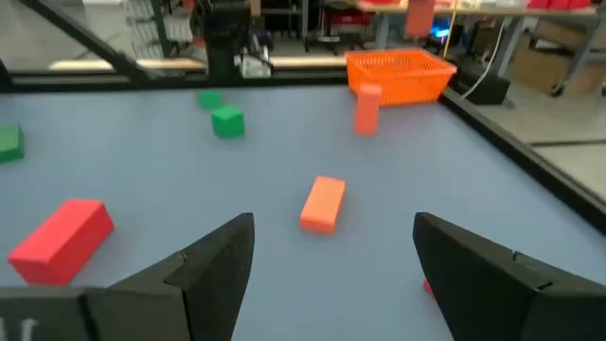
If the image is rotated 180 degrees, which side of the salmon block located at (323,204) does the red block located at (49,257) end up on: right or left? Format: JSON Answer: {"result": "right"}
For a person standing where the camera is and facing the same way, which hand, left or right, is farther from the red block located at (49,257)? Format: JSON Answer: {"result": "right"}
